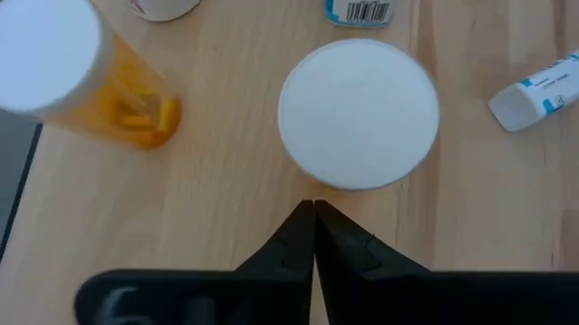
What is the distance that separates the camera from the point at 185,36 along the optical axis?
16.3cm

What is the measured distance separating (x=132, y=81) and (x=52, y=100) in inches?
1.20

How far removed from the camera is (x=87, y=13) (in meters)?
0.092

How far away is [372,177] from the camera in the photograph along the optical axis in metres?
0.077

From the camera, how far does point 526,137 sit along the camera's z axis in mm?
282

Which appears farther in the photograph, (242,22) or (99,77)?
(242,22)

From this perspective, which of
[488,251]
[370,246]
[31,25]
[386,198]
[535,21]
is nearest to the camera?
[370,246]

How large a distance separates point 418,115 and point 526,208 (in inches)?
10.72

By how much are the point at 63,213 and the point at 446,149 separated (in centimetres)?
30.5

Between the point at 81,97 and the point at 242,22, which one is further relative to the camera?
the point at 242,22

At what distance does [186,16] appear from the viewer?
0.165m

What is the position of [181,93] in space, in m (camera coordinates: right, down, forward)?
(-0.059, -0.039, 0.157)

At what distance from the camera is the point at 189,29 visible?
163mm

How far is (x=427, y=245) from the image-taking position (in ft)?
0.890

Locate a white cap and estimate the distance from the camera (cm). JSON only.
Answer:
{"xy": [359, 112], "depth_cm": 8.0}

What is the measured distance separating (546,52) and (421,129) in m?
0.332

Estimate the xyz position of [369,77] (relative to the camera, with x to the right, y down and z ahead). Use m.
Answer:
(0.022, -0.025, 0.081)

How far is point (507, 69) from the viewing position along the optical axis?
11.67 inches
